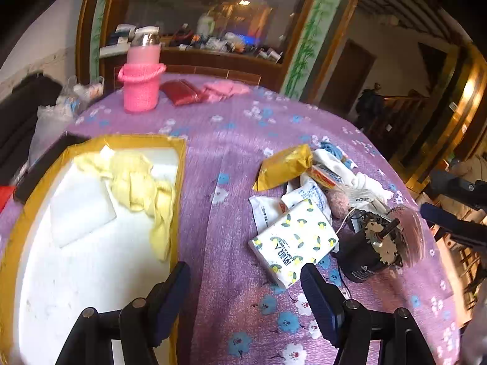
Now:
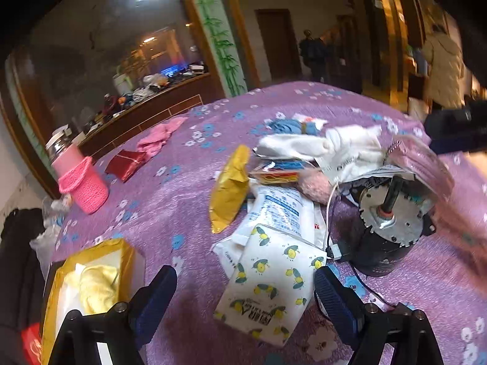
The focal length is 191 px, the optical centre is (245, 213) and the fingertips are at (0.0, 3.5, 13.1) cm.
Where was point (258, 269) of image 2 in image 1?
[299, 224]
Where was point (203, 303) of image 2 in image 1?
[231, 233]
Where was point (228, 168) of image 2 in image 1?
[295, 152]
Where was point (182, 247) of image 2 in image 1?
[228, 184]
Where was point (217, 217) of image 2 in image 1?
[263, 179]
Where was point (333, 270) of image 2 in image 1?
[326, 261]
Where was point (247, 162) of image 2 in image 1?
[311, 159]
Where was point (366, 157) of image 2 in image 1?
[376, 204]
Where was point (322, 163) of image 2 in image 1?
[347, 190]
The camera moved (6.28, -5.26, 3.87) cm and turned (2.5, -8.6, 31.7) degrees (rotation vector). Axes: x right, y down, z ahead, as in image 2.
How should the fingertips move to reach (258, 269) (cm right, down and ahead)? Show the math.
In image 1: (299, 224)
Lens distortion: small
Corrected for the turn = (299, 224) rotated by (-2.5, 8.6, -31.7) degrees = (330, 193)
Shift in y = 193 - 269 = -76 px
Pixels from centre = 193 - 213 = -20 px
Depth = (focal length * move down - pixels from centre * move ahead) / shift = (191 * (-5.26) - (-20) * 3.87) / (-76) = (-1004.66 - (-77.4)) / (-76) = -927.26 / (-76) = 12.2 cm
Right of the camera = (x - centre x) * depth / focal length = (258 - 245) * 12.2 / 191 = 0.8 cm
Down from the camera = (y - centre y) * depth / focal length = (269 - 213) * 12.2 / 191 = 3.6 cm
From the fingertips = (right, down, depth) - fingertips = (0.8, 3.6, 12.2) - (0.0, 3.5, 13.1) = (0.8, 0.1, -0.9) cm
Would closing now pinch that exact spot? yes
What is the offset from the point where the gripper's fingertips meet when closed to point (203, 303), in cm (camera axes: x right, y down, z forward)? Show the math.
In image 1: (231, 233)
Lens distortion: noticeable, but triangulation still works here
Corrected for the turn = (231, 233) rotated by (-2.5, 8.6, -31.7) degrees = (273, 238)
Shift in x = 273 - 203 = 70 px
Pixels from centre = 273 - 245 = 28 px
Depth = (focal length * move right - pixels from centre * move ahead) / shift = (191 * 6.28 - 28 * 3.87) / 70 = (1199.48 - 108.36) / 70 = 1091.12 / 70 = 15.6 cm
Right of the camera ≈ -3.8 cm
Down from the camera ≈ 8.1 cm
From the fingertips = (right, down, depth) - fingertips = (-3.8, 8.1, 15.6) - (0.0, 3.5, 13.1) = (-3.8, 4.6, 2.5) cm
Would closing now pinch that exact spot? no
